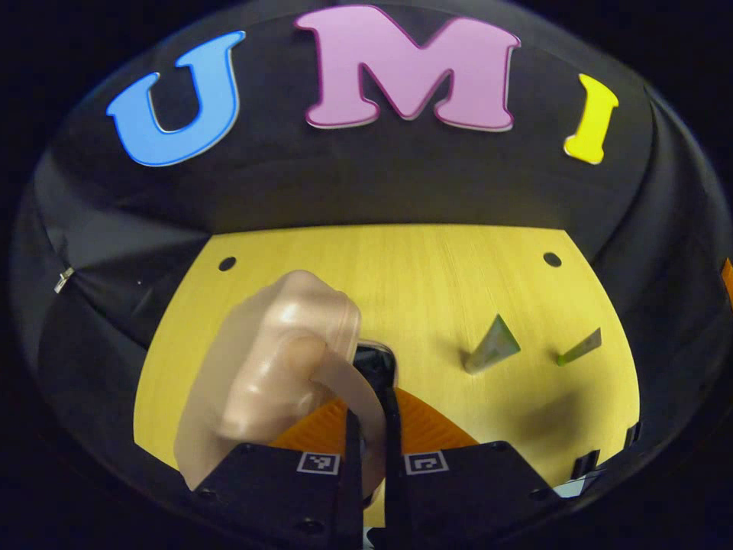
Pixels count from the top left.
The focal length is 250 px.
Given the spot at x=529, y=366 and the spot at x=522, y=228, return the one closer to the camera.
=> the spot at x=529, y=366
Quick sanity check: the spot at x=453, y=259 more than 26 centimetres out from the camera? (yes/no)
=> yes
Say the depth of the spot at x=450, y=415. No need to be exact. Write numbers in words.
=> thirty-one centimetres
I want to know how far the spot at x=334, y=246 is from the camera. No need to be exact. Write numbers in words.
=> fifty-nine centimetres
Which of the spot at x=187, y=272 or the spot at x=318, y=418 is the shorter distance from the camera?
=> the spot at x=318, y=418
